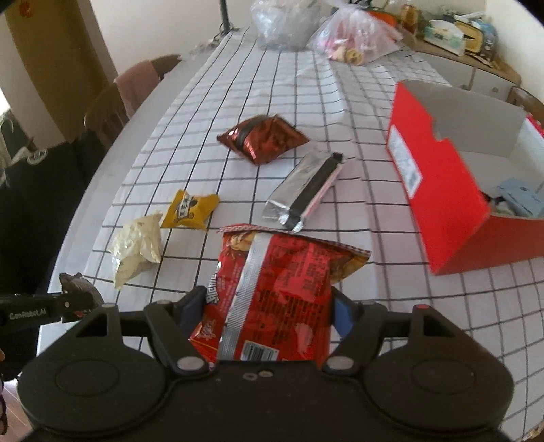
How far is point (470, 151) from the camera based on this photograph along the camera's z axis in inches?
11.91

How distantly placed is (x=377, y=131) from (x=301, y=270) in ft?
1.062

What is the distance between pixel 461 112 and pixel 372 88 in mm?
230

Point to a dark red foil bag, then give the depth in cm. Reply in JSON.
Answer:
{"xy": [265, 139], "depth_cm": 29.6}

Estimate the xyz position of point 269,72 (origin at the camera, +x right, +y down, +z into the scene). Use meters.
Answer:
(0.003, -0.371, 0.507)

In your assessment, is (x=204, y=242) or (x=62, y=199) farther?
(x=62, y=199)

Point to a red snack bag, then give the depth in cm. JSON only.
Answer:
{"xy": [282, 265], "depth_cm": 12.3}

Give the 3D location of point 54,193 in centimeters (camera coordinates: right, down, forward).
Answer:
(-58.5, -10.6, 50.4)

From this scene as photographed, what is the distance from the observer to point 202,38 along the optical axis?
32.99 inches

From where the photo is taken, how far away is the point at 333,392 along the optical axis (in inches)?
1.85

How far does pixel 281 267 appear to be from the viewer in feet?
0.402

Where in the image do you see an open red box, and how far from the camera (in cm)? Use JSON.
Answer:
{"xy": [438, 190], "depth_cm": 19.8}

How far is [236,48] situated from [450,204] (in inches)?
30.83

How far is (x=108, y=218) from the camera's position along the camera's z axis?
1.018 feet

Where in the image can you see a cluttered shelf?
(456, 30)

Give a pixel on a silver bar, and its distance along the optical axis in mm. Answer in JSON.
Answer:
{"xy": [302, 190], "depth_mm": 267}

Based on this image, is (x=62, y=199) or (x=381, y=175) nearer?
(x=381, y=175)

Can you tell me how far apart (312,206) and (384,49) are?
52.6 centimetres

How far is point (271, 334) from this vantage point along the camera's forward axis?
0.357ft

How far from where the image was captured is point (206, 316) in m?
0.119

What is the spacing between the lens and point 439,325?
68mm

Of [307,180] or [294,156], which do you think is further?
[294,156]

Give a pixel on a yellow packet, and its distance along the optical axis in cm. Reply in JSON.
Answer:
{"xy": [190, 207], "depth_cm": 27.0}
